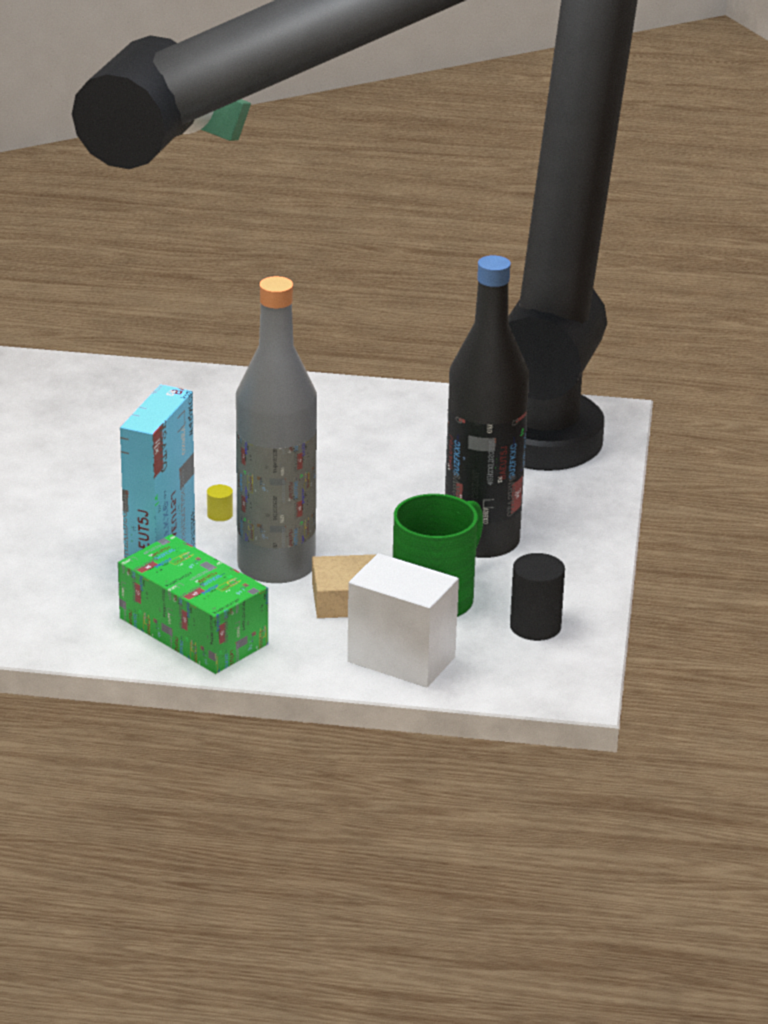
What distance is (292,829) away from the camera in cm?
373.5

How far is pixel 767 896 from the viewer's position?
3.635 meters

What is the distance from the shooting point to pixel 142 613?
99.67 inches

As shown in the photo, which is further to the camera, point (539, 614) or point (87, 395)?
point (87, 395)

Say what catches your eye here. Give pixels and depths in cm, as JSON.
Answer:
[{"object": "box", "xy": [193, 603], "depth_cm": 247.1}]

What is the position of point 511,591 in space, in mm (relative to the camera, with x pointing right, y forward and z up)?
(119, 2546, -74)

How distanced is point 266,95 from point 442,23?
43.4 centimetres

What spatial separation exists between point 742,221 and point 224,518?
112.97 inches

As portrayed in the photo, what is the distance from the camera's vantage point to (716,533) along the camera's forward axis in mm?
4403

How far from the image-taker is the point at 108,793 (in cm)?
379.5

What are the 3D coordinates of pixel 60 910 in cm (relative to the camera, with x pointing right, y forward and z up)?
(-42.3, 358.2, -52.1)

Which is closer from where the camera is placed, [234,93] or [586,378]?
[234,93]

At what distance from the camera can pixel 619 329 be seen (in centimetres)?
499.0

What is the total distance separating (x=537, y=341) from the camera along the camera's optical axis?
107.79 inches

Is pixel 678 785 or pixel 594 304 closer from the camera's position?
pixel 594 304

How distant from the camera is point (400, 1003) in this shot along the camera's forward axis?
344.3 centimetres

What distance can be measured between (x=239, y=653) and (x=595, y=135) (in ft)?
1.993

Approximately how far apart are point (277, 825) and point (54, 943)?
375 mm
